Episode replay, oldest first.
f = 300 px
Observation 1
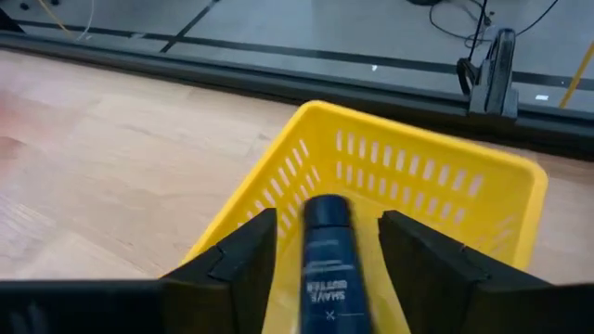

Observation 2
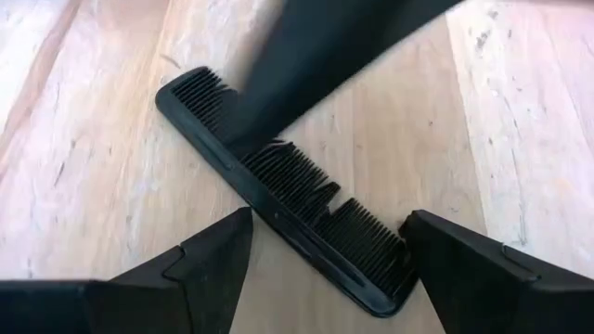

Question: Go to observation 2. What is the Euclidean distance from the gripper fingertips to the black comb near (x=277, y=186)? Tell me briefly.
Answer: 2.2 cm in a straight line.

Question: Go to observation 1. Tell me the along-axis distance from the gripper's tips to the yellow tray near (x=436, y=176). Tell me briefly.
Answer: 4.2 cm forward.

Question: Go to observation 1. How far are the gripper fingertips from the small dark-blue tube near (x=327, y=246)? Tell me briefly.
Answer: I estimate 3.8 cm.

